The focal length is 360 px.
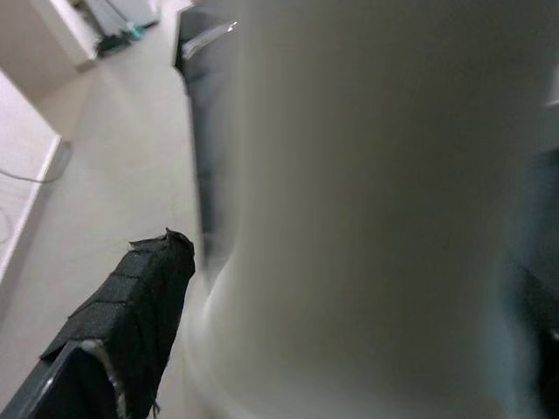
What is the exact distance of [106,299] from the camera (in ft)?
0.22

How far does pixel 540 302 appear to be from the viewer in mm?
64

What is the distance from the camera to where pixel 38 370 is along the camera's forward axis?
61 millimetres

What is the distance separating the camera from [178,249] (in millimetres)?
99

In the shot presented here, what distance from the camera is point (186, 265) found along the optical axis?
0.10 m

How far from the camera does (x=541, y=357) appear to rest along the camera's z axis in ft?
0.22

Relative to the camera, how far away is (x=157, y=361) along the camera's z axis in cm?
7.1
